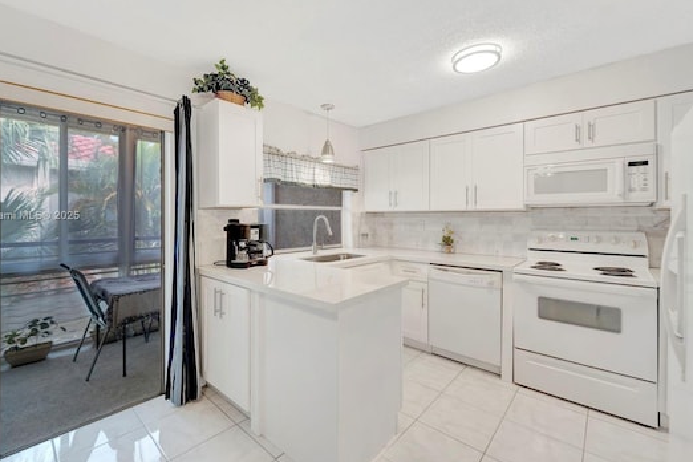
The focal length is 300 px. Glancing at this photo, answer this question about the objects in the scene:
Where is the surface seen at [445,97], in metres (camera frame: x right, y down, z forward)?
(0.96, -1.33, 2.94)

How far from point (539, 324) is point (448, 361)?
89 cm

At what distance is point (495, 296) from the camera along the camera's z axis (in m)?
2.60

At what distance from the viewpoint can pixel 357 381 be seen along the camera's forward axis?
150 cm

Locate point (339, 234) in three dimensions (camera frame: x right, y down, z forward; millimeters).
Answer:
(-111, 30, 3898)

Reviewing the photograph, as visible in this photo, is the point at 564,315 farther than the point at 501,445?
Yes

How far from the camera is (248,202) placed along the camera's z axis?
2.37 meters

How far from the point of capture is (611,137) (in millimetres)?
2357

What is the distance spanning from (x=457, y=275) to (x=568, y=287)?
2.62ft

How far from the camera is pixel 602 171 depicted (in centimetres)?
238

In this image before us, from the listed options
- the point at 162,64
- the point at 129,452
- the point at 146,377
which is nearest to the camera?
the point at 129,452

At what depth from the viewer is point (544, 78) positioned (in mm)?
2549

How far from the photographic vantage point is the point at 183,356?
84.5 inches

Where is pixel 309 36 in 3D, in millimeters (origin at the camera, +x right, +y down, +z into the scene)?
(-243, -1264, 1871)

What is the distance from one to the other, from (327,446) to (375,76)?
254cm

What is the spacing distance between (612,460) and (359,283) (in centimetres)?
168

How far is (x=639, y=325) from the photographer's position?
2.05 metres

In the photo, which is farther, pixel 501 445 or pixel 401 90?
pixel 401 90

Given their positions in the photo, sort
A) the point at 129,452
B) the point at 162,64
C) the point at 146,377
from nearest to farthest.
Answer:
the point at 129,452 < the point at 162,64 < the point at 146,377

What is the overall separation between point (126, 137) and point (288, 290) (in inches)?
106

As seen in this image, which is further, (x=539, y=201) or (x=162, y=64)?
(x=539, y=201)

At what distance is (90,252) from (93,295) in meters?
0.58

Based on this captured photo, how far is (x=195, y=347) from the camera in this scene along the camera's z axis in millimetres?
2224
